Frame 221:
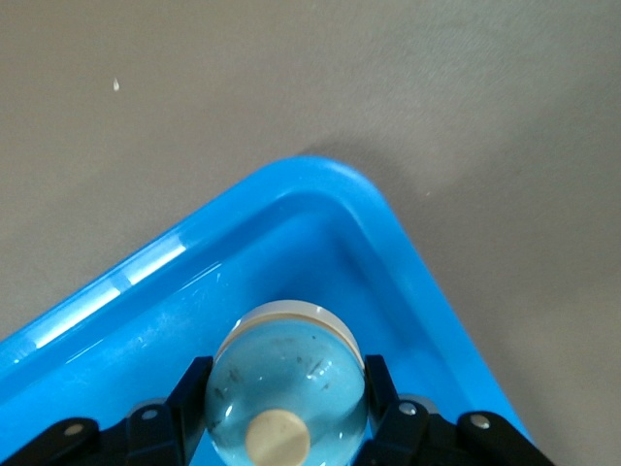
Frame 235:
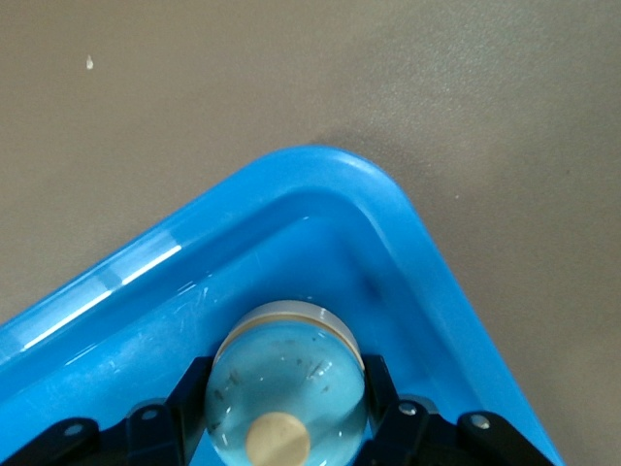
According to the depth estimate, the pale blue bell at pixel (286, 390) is 0.12 m from the camera.
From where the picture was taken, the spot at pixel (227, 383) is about 0.12 m away.
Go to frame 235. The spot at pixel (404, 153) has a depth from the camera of 0.15 m.
